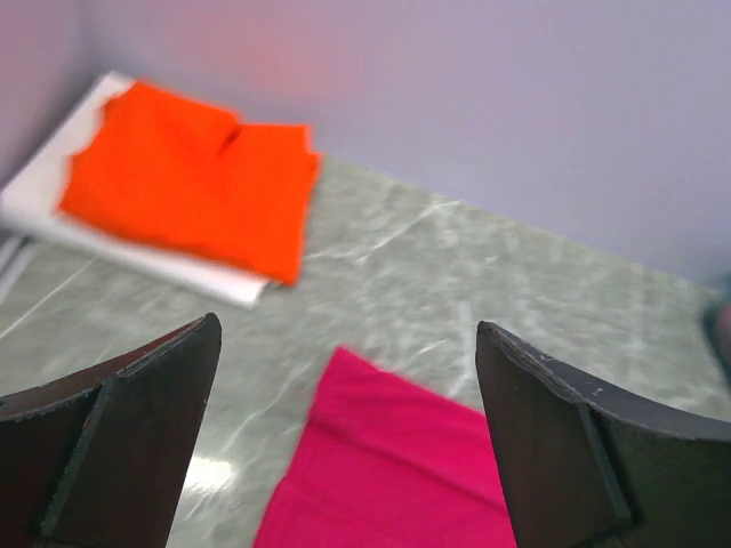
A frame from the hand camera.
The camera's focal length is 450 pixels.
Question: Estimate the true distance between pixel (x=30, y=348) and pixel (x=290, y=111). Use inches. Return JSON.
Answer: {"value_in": 15.2}

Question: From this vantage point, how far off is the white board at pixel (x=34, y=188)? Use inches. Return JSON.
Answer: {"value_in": 17.0}

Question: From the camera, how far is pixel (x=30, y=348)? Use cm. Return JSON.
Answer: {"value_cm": 38.7}

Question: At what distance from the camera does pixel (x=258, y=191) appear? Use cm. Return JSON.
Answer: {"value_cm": 49.4}

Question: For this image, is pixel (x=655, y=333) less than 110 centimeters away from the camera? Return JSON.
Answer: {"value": true}

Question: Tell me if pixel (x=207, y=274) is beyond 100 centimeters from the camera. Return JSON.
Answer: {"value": false}

